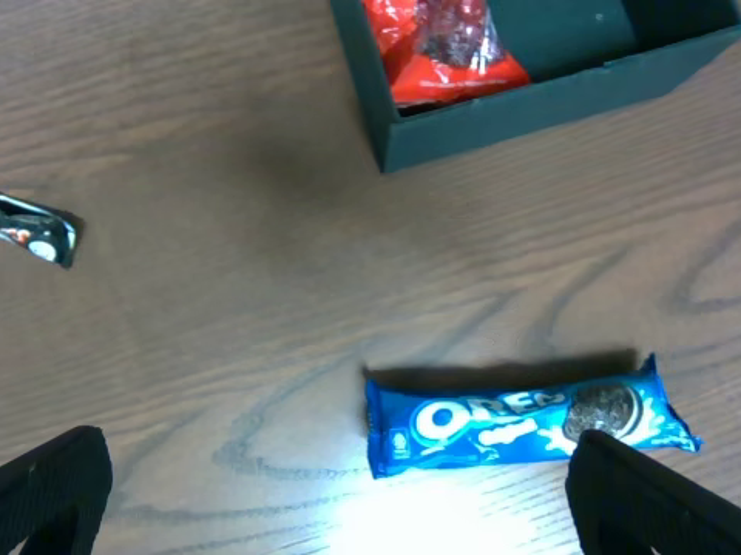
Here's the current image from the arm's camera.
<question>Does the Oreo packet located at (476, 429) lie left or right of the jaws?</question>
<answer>right</answer>
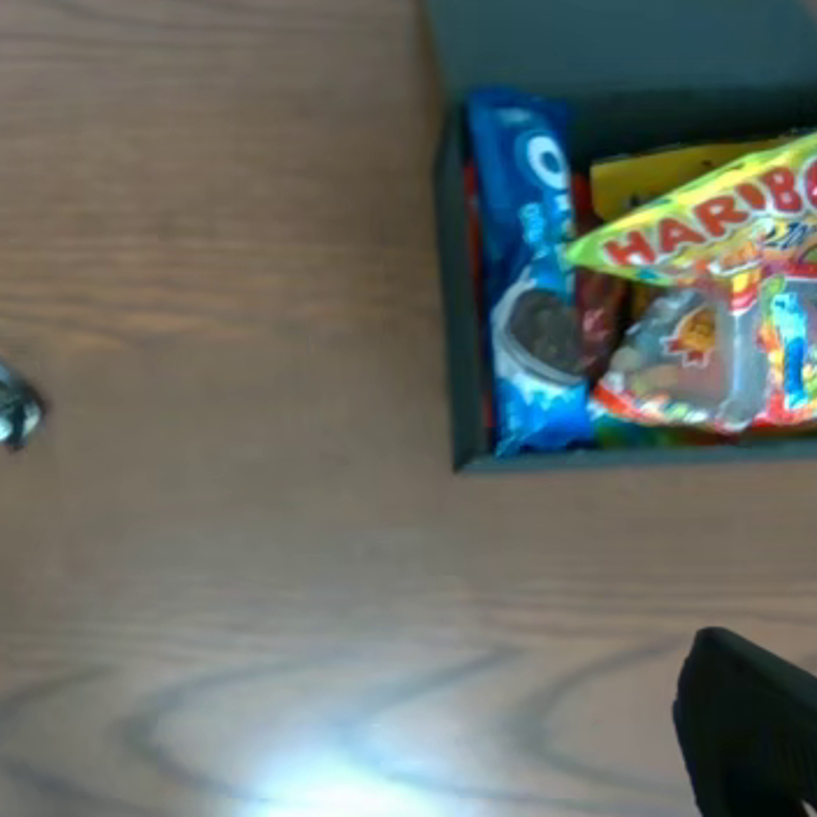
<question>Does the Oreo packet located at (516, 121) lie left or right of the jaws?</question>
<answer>right</answer>
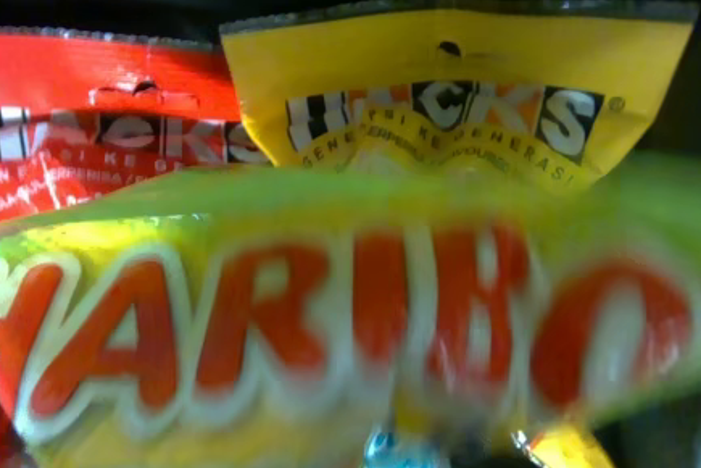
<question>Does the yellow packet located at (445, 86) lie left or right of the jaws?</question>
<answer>right</answer>
